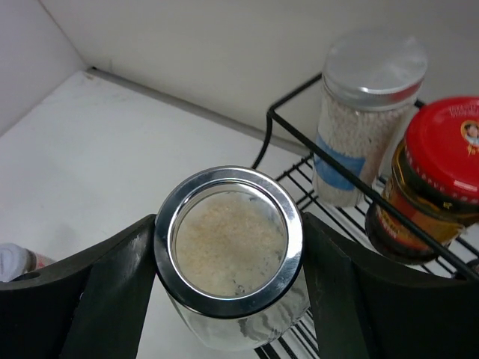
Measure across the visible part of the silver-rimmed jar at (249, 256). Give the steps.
True size ≈ 5.9 cm
Edge pixels: (157, 265), (301, 251)
Apparent size = √((301 − 157)² + (265 − 251)²) = 145 px
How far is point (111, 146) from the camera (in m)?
0.568
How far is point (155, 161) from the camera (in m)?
0.530
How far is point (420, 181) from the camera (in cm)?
15.1
